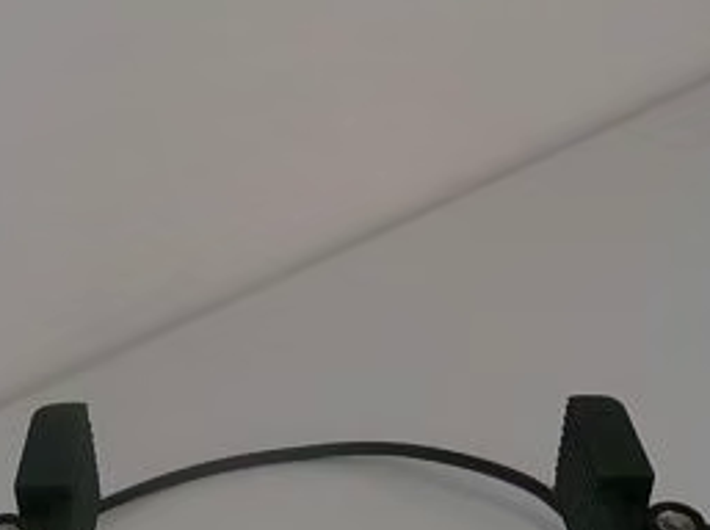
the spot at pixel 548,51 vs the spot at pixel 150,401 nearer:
the spot at pixel 150,401
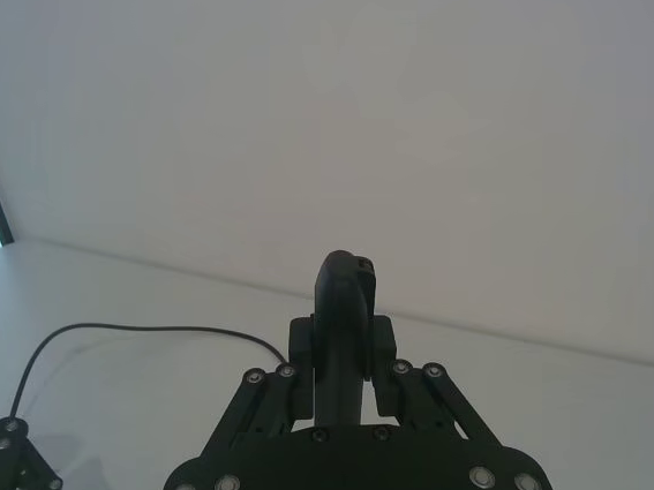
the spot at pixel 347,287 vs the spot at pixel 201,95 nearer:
the spot at pixel 347,287
